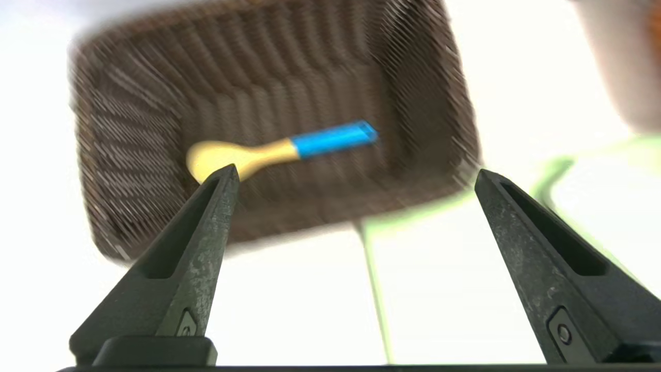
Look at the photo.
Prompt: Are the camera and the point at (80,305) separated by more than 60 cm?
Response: Nope.

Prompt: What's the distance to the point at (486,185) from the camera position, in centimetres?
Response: I'd say 12 cm.

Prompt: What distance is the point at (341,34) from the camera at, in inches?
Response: That's 13 in.

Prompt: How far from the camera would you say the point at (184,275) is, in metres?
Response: The depth is 0.07 m.

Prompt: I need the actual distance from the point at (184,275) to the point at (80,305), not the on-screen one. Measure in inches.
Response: roughly 14 in

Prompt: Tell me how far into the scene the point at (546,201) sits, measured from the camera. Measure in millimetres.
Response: Maybe 307 mm.

